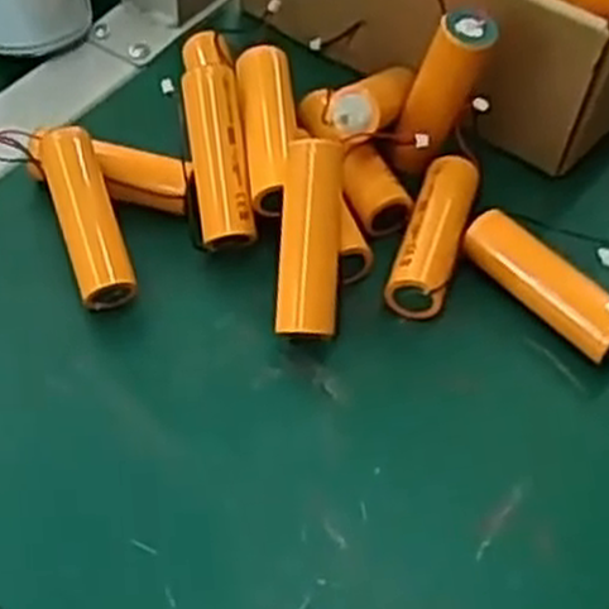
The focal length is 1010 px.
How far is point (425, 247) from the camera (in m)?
0.40
